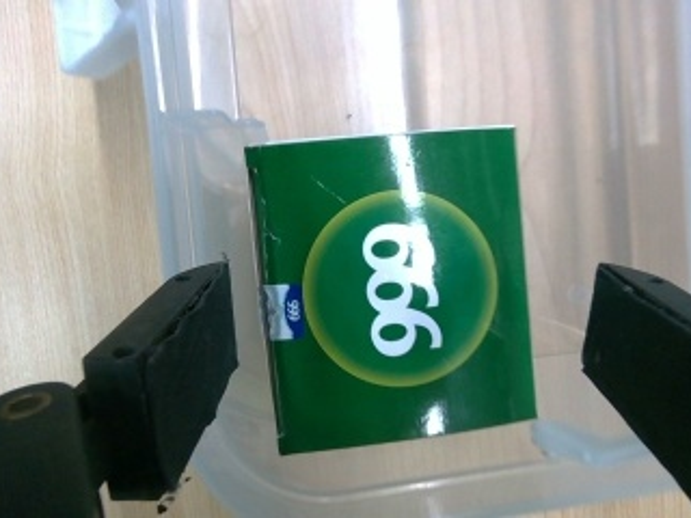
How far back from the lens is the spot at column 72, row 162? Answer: About 19.8 cm from the camera.
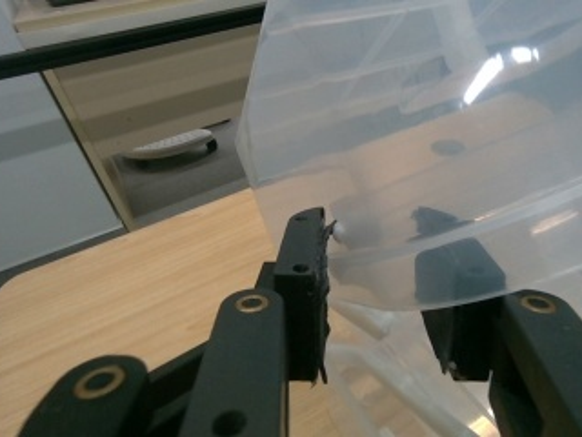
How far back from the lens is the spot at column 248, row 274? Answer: About 39.4 cm from the camera.
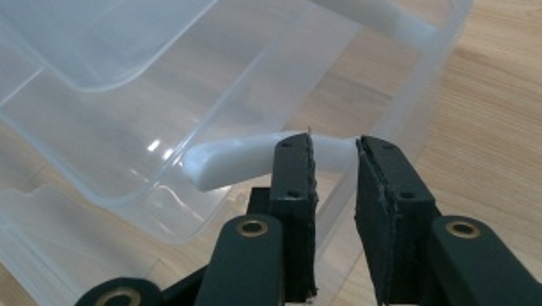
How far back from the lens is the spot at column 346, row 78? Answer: About 25.9 cm from the camera.
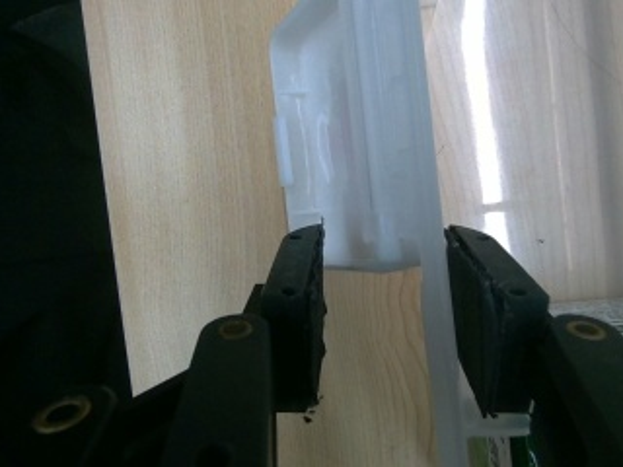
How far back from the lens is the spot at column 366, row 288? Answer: About 17.1 cm from the camera.
